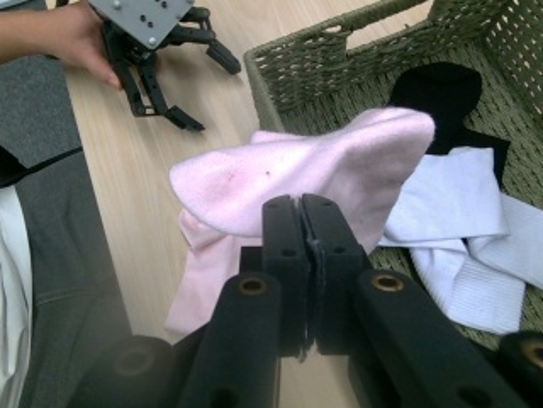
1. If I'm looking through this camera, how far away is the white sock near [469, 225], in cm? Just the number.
31.7
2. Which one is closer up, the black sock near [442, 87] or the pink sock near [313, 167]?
pink sock
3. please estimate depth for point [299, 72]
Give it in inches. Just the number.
13.1
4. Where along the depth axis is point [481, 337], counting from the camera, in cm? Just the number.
31.9
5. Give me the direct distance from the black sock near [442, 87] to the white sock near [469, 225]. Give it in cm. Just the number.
14.4
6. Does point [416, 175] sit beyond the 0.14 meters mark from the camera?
yes
